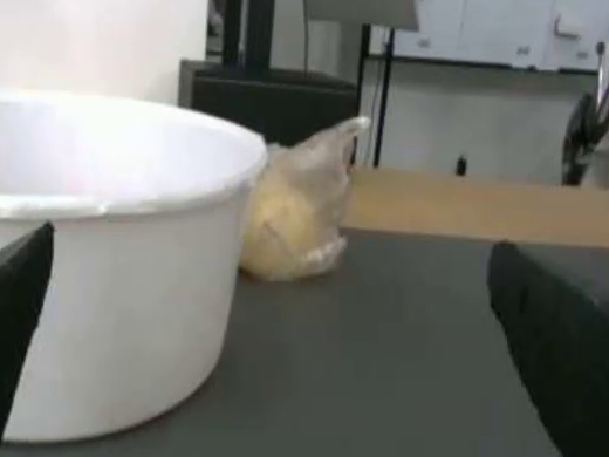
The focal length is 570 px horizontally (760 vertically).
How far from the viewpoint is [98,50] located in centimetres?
75.1

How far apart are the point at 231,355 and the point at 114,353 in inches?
4.18

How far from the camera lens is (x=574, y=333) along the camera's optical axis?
4.03 inches

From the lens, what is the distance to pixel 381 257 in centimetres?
51.9

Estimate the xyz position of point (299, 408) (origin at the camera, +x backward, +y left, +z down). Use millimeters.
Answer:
(-311, 3, 73)

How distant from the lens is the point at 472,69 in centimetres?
317.2

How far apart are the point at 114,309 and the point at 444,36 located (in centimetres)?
305.6

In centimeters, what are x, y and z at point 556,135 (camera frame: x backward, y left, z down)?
(-346.9, -140.7, -39.2)

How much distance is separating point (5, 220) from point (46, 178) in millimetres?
205

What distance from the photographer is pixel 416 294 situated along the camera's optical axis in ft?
1.507

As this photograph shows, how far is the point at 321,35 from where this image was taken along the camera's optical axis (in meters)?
3.061

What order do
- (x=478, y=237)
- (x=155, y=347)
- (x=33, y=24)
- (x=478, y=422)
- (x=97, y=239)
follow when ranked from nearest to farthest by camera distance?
(x=97, y=239), (x=155, y=347), (x=478, y=422), (x=478, y=237), (x=33, y=24)

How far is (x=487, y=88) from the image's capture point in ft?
11.075

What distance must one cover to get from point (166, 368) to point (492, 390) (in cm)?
19.6

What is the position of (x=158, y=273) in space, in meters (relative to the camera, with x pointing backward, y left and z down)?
(-0.246, 0.064, 0.015)

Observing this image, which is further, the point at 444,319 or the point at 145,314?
the point at 444,319

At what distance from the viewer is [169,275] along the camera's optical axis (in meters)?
0.251

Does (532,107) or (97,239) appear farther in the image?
(532,107)

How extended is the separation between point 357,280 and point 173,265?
9.36 inches

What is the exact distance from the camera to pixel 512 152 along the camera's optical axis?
3.486 m

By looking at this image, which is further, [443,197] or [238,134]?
[443,197]

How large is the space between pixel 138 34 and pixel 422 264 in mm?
460

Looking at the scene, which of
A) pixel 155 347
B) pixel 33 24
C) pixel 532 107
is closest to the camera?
pixel 155 347
